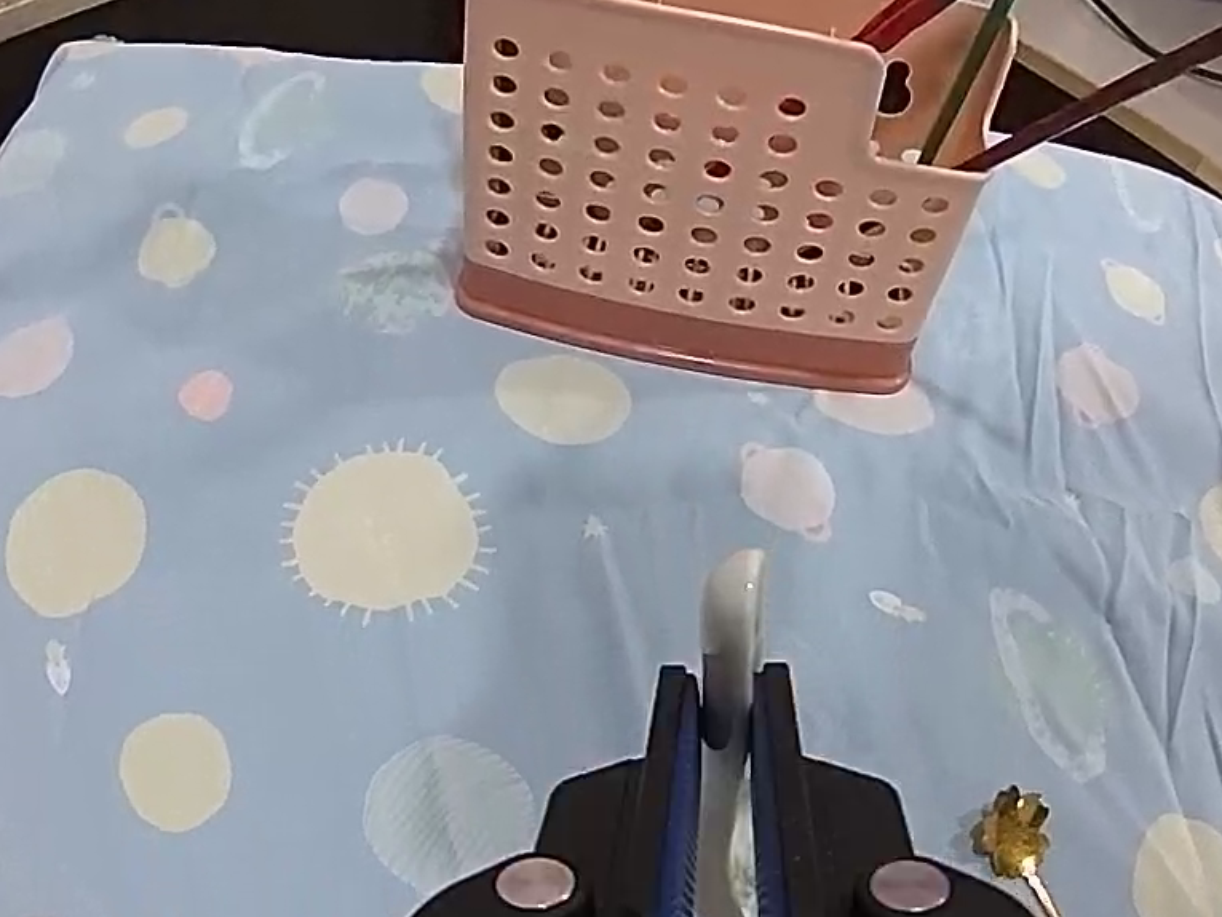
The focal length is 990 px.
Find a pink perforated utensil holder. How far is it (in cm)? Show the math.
Pixel: (690, 181)
Edges: (464, 110), (973, 207)
Span in pixels = √((973 - 464)² + (207 - 110)²) = 518 px
Real span ≈ 17.9 cm
Distance from the camera = focal length × real span / span in pixels = 990 × 17.9 / 518 = 34.2 cm
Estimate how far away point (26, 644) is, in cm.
24.3
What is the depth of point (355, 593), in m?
0.286
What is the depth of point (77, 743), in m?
0.230
